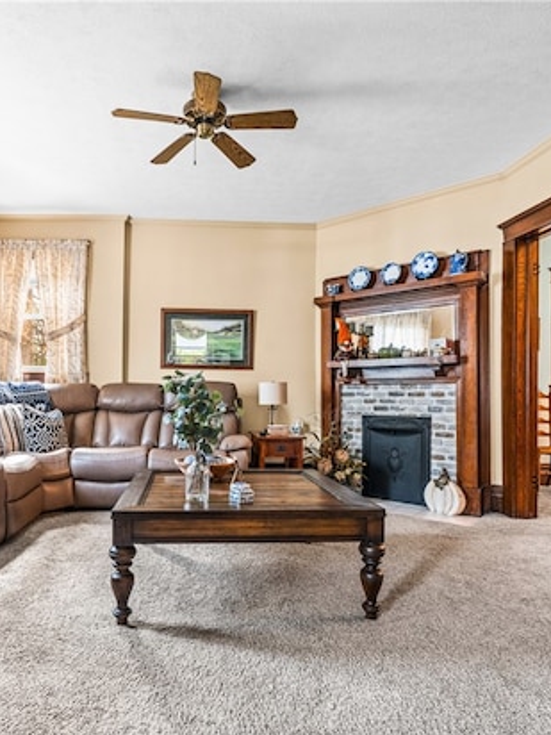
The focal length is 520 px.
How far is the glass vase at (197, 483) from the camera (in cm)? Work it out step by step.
Edge pixels: (197, 458), (197, 508)
True span ≈ 22.5 cm
Span in pixels = 508 − 458 = 50 px
Depth = focal length × true span / span in pixels = 520 × 22.5 / 50 = 234.0 cm
